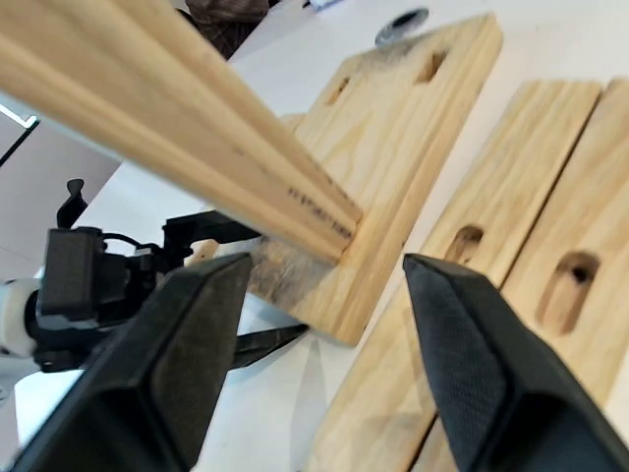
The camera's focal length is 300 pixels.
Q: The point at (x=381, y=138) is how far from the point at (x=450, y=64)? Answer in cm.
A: About 6.6 centimeters
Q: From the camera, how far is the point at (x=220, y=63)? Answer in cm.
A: About 10.1 centimeters
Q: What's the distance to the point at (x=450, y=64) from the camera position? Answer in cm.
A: About 19.4 centimeters
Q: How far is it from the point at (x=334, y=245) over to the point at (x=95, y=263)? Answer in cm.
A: About 12.2 centimeters
